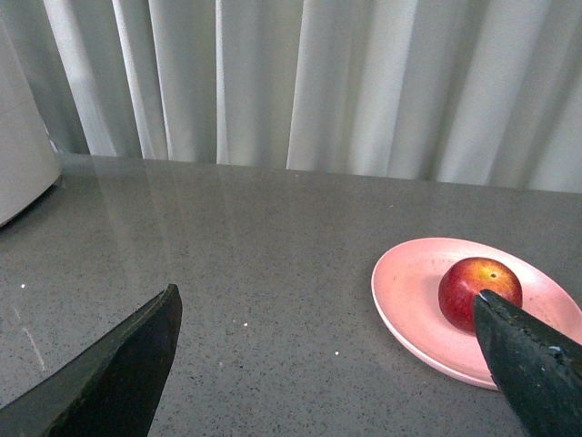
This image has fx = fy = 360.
- Facing the same way as the lens, would the plate at x=409, y=291 be off to your right or left?
Options: left | right
- right
- Is the apple in the direction the gripper goes when it moves left in the camera image?
Options: yes | no
- no
